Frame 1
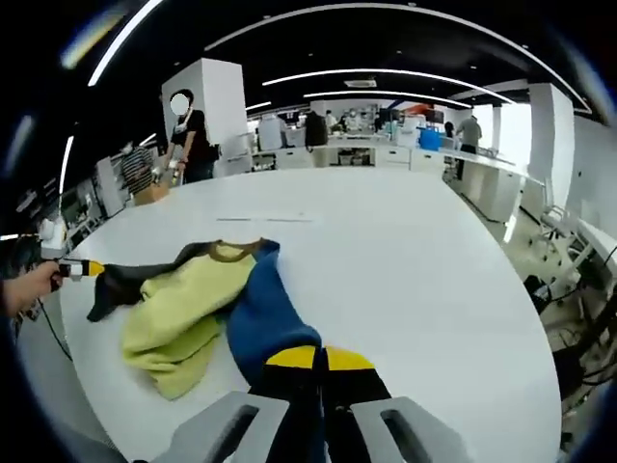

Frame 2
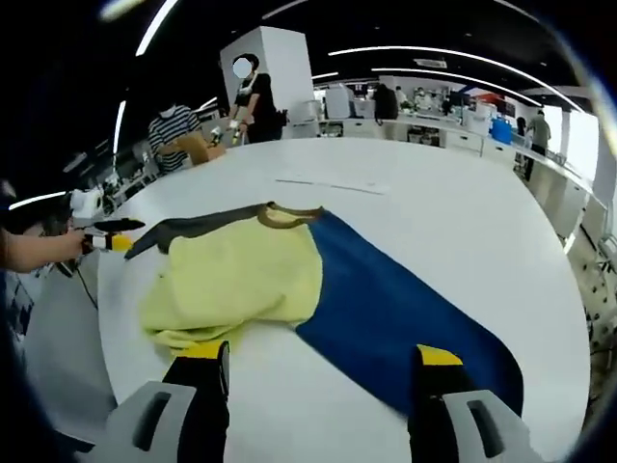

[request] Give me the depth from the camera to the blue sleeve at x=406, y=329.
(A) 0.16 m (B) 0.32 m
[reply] A
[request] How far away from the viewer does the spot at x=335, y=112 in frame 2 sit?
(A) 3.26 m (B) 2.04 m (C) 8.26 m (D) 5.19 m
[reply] B
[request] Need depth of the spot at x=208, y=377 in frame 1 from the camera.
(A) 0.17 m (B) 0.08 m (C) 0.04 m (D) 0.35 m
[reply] A
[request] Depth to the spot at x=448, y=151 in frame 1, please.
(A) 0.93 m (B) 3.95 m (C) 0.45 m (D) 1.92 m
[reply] D
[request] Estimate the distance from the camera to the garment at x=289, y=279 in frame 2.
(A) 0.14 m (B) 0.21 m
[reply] B
